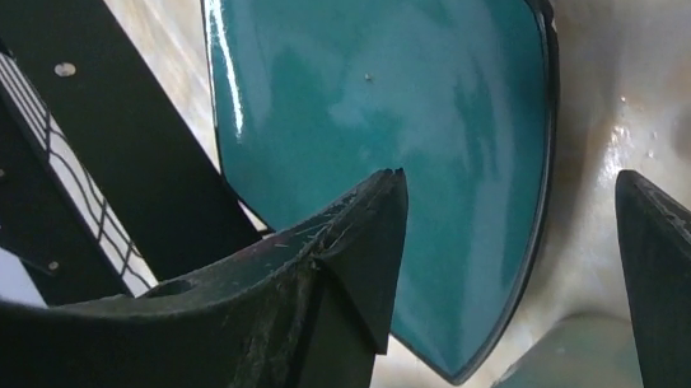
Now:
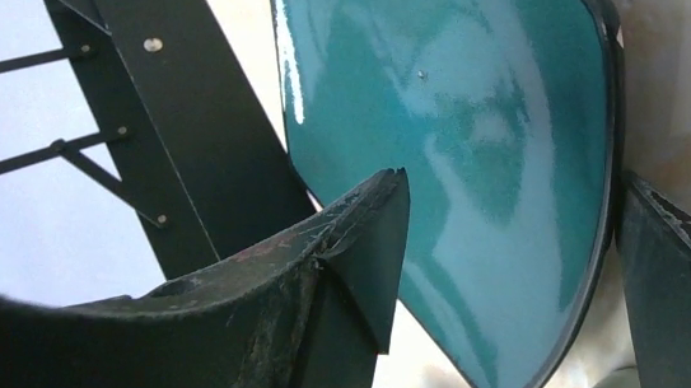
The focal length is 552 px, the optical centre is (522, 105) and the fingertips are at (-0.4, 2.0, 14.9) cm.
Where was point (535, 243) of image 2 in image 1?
[487, 228]
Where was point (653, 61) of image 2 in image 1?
[577, 47]
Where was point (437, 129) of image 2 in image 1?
[386, 129]
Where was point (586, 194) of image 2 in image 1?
[528, 174]
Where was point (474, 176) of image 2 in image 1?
[427, 171]
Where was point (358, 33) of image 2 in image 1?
[304, 45]
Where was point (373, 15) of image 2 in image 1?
[320, 27]
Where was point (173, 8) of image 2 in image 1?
[84, 31]
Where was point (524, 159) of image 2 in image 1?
[477, 149]
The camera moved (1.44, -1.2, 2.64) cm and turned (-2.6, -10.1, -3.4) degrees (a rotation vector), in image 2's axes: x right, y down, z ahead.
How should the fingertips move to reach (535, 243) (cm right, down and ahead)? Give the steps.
Match in image 1: (487, 228)
Lens distortion: small
Corrected for the turn = (487, 228) rotated by (2.6, 10.1, 3.4) degrees = (578, 203)
Shift in x = 578 - 535 = 43 px
Pixels from centre = 578 - 522 = 56 px
Depth = (focal length * move right - pixels from centre * move ahead) / shift = (552 * 1.44 - 56 * 2.64) / 43 = (794.88 - 147.84) / 43 = 647.04 / 43 = 15.0 cm
Right of the camera = (x - centre x) * depth / focal length = (535 - 522) * 15.0 / 552 = 0.4 cm
Down from the camera = (y - centre y) * depth / focal length = (243 - 105) * 15.0 / 552 = 3.8 cm
From the fingertips = (right, down, depth) - fingertips = (0.4, 3.8, 15.0) - (-0.4, 2.0, 14.9) = (0.8, 1.8, 0.1) cm
Between the fingers? maybe
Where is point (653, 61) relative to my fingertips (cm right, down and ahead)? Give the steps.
Match in image 1: (577, 47)
Lens distortion: small
Corrected for the turn = (577, 47) rotated by (2.6, 10.1, 3.4) degrees = (683, 25)
Shift in y = 25 - 61 = -36 px
Pixels from centre = 25 - 105 = -80 px
Depth = (focal length * move down - pixels from centre * move ahead) / shift = (552 * (-1.2) - (-80) * 2.64) / (-36) = (-662.4 - (-211.2)) / (-36) = -451.2 / (-36) = 12.5 cm
Right of the camera = (x - centre x) * depth / focal length = (653 - 522) * 12.5 / 552 = 3.0 cm
Down from the camera = (y - centre y) * depth / focal length = (61 - 105) * 12.5 / 552 = -1.0 cm
From the fingertips = (right, down, depth) - fingertips = (3.0, -1.0, 12.5) - (-0.4, 2.0, 14.9) = (3.4, -3.0, -2.4) cm
Between the fingers? no
